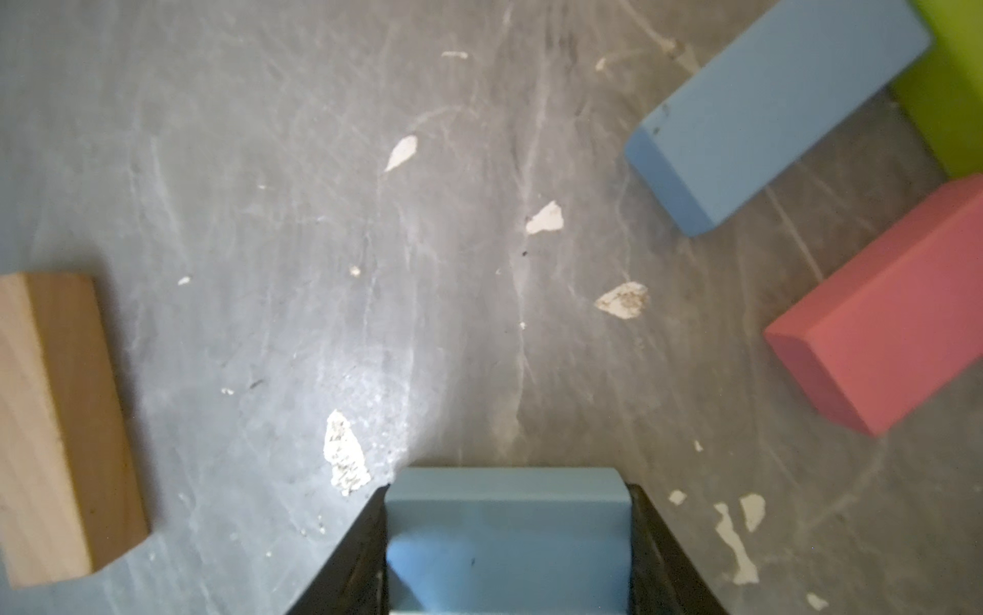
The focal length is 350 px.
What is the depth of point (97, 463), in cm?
9.0
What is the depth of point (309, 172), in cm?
9.3
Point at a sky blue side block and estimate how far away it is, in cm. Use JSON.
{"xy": [820, 52], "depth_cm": 7.8}
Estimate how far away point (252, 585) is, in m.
0.100
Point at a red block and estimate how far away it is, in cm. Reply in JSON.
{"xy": [882, 334], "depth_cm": 7.8}
